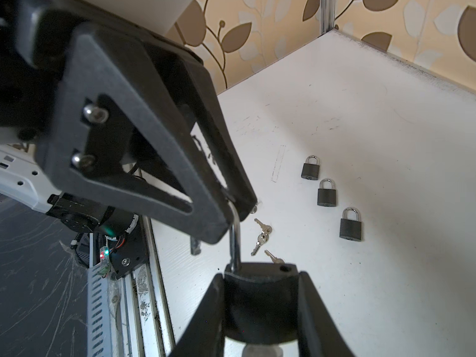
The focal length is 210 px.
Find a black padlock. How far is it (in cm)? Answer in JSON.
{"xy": [261, 300], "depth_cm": 8.6}
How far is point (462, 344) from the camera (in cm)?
25.1
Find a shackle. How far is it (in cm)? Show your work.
Pixel: (235, 248)
Opposite edges: (234, 204), (235, 272)
Size in pixels = sqrt((235 - 234)^2 + (272 - 204)^2) = 68 px
Real size ≈ 2.7 cm
Depth = focal length * real size / size in pixels = 210 * 2.7 / 68 = 8.3 cm
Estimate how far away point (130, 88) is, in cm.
7.3
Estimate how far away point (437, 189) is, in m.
0.354
